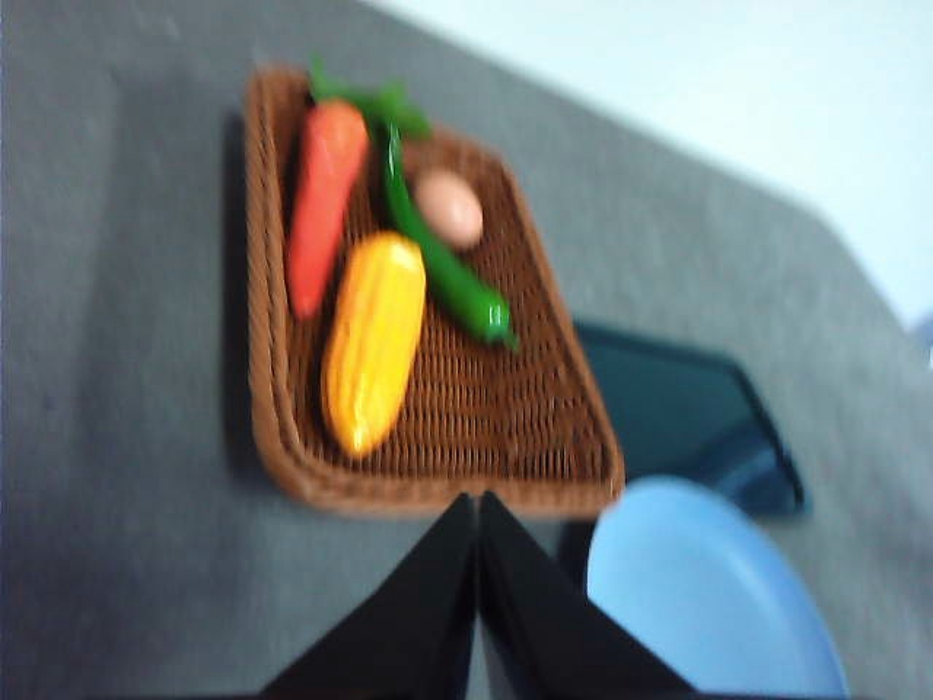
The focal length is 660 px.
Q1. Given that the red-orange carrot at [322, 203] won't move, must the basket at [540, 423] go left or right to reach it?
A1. Left

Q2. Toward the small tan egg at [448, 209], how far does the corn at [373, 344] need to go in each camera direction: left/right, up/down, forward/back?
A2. 31 millimetres to the right, 93 millimetres up, 125 millimetres forward

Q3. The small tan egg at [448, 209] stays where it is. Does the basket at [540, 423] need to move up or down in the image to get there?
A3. Up

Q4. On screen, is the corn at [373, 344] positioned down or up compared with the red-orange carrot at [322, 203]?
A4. Down

